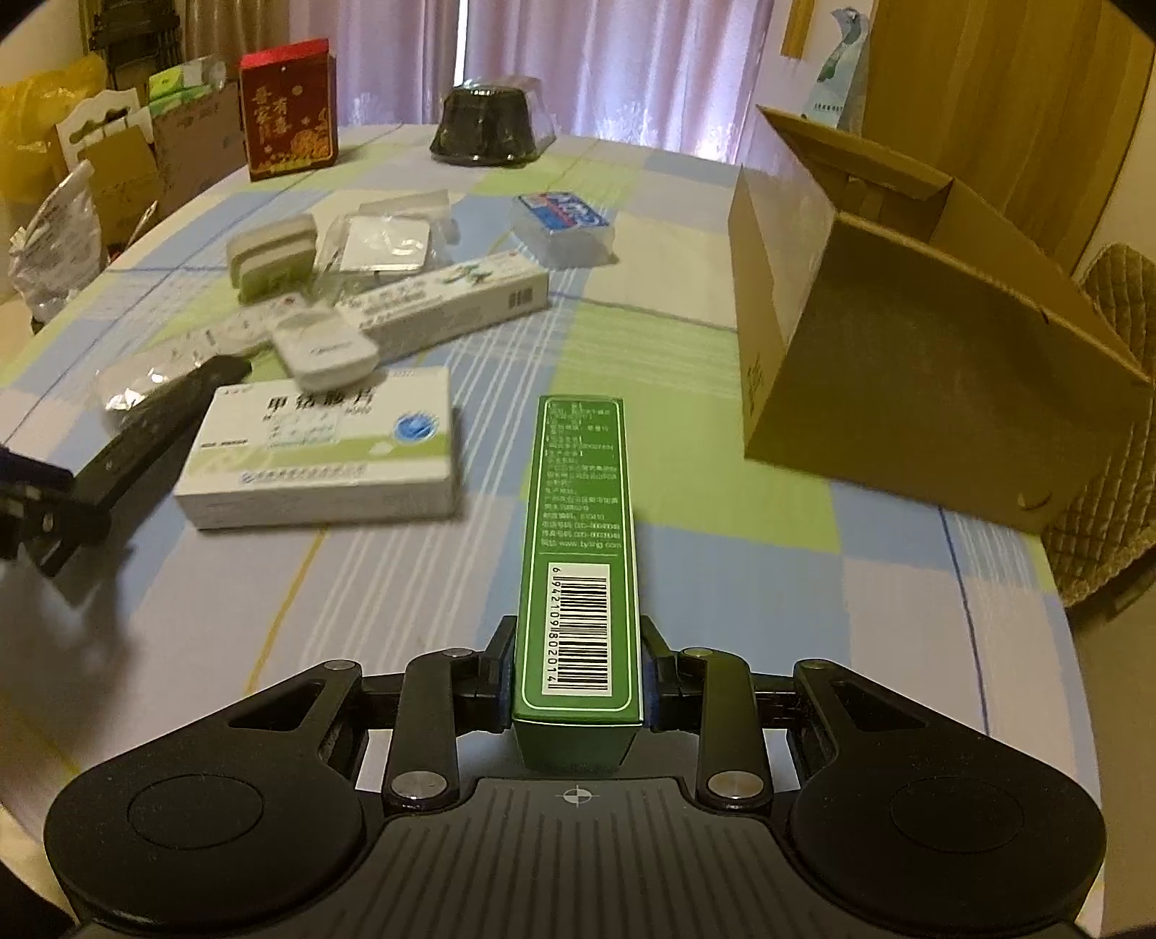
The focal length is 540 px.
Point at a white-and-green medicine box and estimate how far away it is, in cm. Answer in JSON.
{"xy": [579, 647], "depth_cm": 10.7}
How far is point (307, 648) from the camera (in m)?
0.17
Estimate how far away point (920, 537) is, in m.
0.24
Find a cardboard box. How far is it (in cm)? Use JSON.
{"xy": [287, 83], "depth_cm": 39.2}
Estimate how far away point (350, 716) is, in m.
0.07
